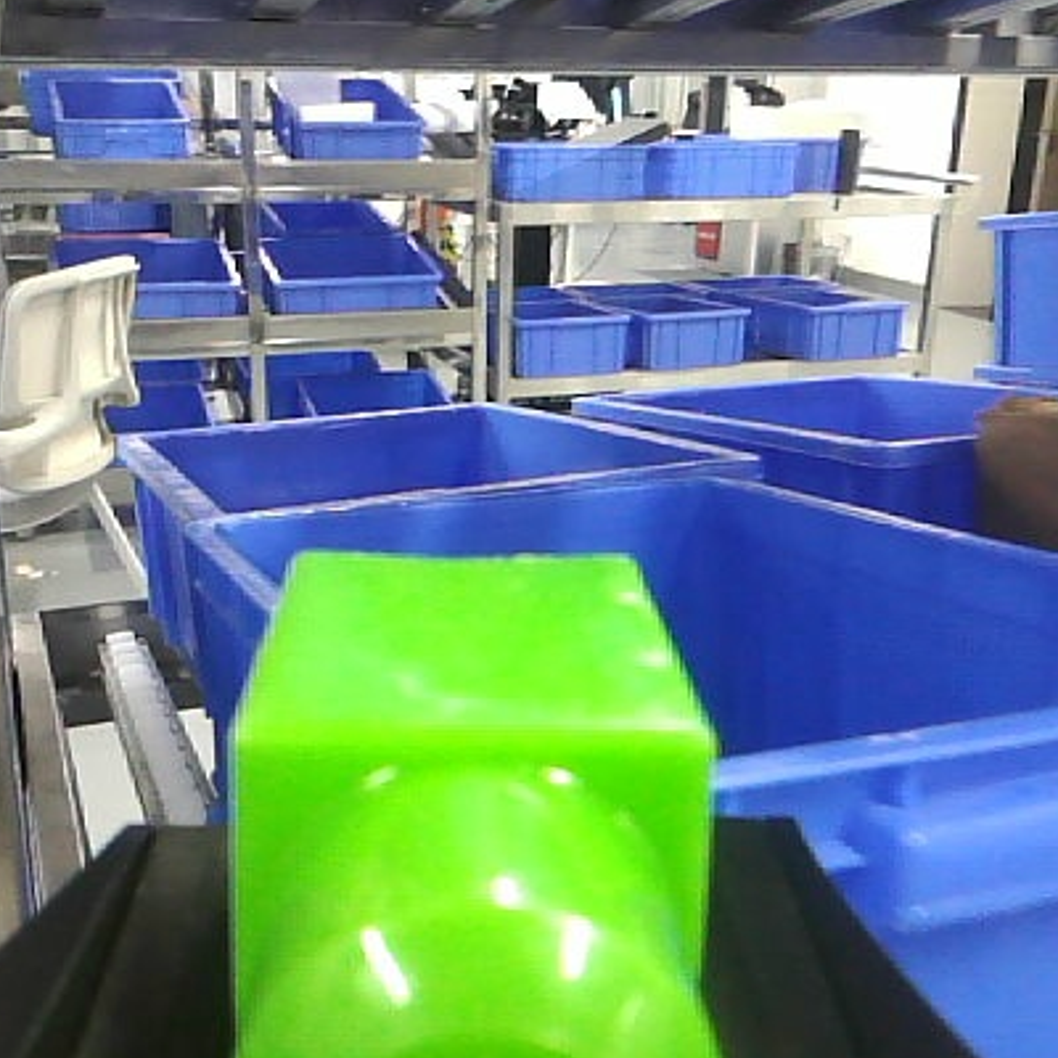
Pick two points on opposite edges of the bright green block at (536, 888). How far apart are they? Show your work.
Actual size: about 3.4 cm
Edge pixels: (231, 888), (707, 888)
Size in the image = 707 - 231 = 476 px
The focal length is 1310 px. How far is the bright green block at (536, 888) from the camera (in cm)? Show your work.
Depth = focal length * actual size / size in the image = 1310 * 3.4 / 476 = 9.4 cm
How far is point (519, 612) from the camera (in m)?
0.114
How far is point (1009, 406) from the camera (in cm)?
85.4
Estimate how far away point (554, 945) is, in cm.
8.1
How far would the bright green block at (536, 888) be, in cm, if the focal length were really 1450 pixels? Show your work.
Depth = focal length * actual size / size in the image = 1450 * 3.4 / 476 = 10.4 cm
